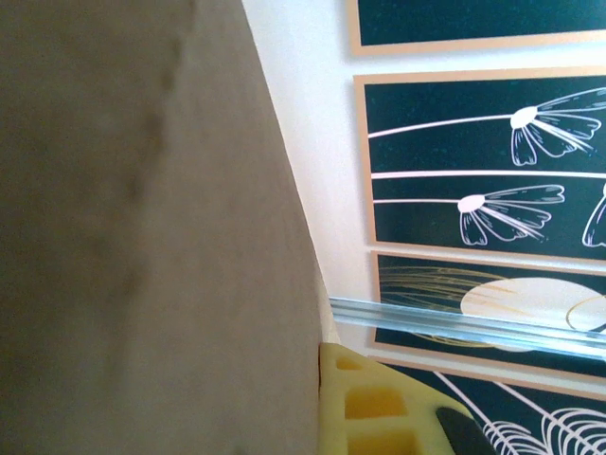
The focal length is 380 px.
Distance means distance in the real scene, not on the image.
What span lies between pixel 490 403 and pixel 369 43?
27.65 inches

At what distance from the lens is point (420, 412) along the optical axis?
0.204ft

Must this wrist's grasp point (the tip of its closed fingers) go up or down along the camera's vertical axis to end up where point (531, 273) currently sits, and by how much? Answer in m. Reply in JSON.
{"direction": "down", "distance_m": 0.038}

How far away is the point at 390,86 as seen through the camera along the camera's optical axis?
0.396 meters

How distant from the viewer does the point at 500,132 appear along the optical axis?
411mm

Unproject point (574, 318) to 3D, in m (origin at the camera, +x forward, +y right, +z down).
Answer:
(0.704, 0.519, 0.170)

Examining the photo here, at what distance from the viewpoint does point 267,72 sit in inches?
16.14

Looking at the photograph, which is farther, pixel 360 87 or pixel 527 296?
pixel 527 296

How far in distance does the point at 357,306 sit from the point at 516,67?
610 millimetres

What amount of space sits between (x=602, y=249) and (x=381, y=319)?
43.9cm

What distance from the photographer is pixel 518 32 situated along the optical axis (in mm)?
325

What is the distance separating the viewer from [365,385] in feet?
0.235

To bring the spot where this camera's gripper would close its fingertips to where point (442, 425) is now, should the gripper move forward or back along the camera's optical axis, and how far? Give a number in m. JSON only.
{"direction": "back", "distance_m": 0.035}

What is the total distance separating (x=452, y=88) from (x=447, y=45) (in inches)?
1.84

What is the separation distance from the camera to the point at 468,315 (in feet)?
2.598

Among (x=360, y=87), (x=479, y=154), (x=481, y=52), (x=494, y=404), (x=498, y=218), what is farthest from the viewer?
(x=494, y=404)

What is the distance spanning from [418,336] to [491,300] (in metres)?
0.182

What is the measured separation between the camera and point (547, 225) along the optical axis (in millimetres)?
513

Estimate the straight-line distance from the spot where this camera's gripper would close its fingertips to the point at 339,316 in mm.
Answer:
797

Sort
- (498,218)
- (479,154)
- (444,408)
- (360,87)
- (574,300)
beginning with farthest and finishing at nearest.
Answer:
(574,300) → (498,218) → (479,154) → (360,87) → (444,408)

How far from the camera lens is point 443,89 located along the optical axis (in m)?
0.385

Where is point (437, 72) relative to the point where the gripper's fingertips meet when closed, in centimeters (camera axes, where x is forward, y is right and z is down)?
(27.8, 13.5, -19.1)

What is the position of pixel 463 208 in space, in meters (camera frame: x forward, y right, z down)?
(0.525, 0.228, -0.030)

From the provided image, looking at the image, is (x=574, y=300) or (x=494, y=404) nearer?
(x=574, y=300)

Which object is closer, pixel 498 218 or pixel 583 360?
pixel 498 218

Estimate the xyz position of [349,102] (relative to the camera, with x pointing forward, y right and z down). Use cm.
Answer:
(42.3, 5.5, -14.3)

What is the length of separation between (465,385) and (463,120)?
0.572m
